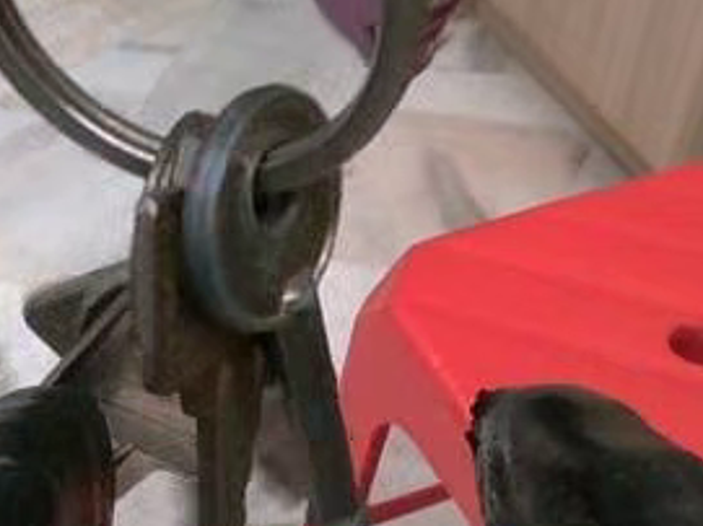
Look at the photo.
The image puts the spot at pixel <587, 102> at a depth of 1291 millimeters.
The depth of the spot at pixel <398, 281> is 562 millimeters.
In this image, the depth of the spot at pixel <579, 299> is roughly 553 millimeters.
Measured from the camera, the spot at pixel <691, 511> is 71 millimeters away.
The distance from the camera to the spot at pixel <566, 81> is 1315 millimeters.
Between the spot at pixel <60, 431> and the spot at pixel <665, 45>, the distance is 1112 millimeters.
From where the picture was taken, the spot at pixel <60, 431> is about 81 millimeters away.
